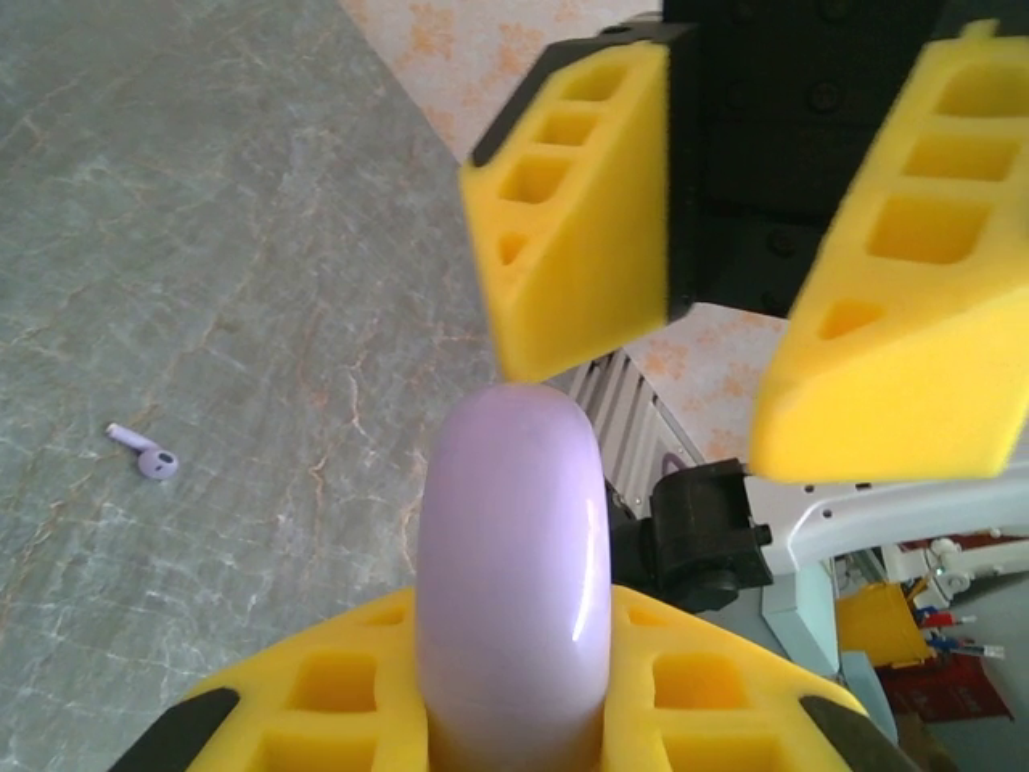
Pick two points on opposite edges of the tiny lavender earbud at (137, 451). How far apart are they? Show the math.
Physical size ≈ 3.3 cm
Edge pixels: (106, 431), (173, 474)
Size in the image = √((173 − 106)² + (474 − 431)²) = 80 px
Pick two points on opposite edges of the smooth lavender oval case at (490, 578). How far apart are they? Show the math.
Physical size ≈ 1.9 cm
Edge pixels: (417, 578), (608, 578)
Size in the image = 608 − 417 = 191 px
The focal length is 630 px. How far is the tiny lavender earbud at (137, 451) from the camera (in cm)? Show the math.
Depth = focal length × physical size ÷ size in the image = 630 × 3.3 ÷ 80 = 26.0 cm
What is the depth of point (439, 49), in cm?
63.0
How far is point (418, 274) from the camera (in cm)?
49.9
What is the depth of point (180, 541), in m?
0.280
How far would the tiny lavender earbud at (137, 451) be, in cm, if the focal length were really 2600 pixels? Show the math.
Depth = focal length × physical size ÷ size in the image = 2600 × 3.3 ÷ 80 = 107.2 cm
